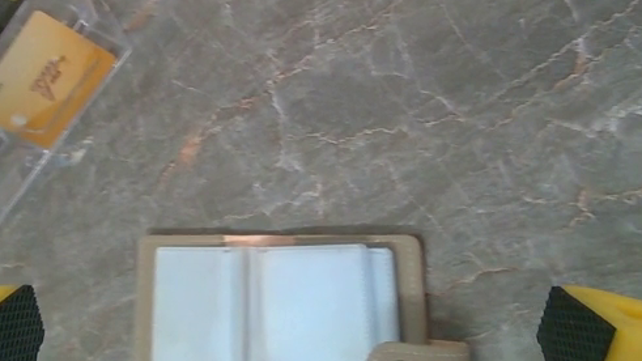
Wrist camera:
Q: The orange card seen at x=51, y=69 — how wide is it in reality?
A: 5.7 centimeters
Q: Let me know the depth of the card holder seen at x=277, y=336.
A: 22.9 centimeters
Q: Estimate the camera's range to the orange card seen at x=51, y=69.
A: 32.2 centimeters
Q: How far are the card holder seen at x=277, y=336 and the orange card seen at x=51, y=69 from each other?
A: 21.5 centimeters
